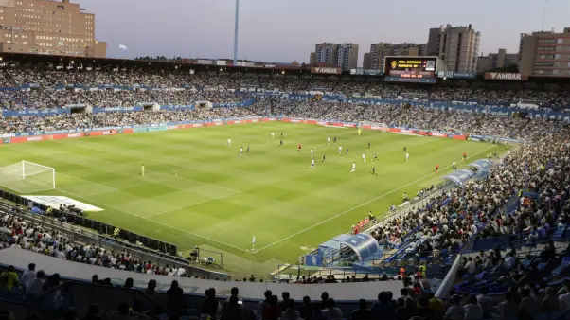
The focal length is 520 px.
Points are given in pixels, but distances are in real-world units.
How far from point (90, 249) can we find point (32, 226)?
431cm

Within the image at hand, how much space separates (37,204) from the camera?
28.2 metres

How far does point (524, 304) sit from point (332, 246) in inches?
515

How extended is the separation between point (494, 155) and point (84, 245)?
43.0 meters

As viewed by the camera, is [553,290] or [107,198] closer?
[553,290]

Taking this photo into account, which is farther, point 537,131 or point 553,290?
point 537,131

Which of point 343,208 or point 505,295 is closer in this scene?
point 505,295

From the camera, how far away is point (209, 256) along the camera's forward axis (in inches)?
966

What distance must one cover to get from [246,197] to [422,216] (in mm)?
12261

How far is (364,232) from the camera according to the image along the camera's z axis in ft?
92.3

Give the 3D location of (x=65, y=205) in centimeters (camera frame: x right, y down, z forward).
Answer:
(-1232, 259, 2801)

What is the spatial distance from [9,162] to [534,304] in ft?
137

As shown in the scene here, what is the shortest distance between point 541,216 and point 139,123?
52.6m

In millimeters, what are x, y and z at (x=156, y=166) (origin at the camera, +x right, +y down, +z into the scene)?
(-10846, 521, 42859)

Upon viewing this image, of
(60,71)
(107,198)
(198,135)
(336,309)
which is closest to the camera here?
(336,309)

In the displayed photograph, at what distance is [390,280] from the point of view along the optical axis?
14447 millimetres

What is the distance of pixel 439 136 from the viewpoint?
69627 millimetres

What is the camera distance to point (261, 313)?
865 centimetres

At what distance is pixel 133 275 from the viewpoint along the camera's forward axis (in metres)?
12.8

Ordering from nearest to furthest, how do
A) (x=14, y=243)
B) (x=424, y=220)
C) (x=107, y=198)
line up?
1. (x=14, y=243)
2. (x=424, y=220)
3. (x=107, y=198)

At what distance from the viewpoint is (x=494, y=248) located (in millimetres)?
17669

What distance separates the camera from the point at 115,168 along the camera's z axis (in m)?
41.1

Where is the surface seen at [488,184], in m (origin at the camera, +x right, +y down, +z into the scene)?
(11.85, 1.42, 32.20)
